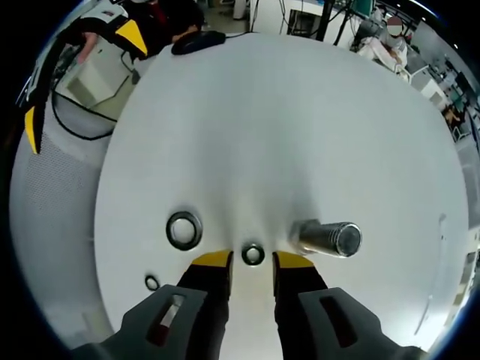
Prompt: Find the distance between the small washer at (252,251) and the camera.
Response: Its depth is about 12.2 cm.

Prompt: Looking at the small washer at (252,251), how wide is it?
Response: 1.9 cm or so.

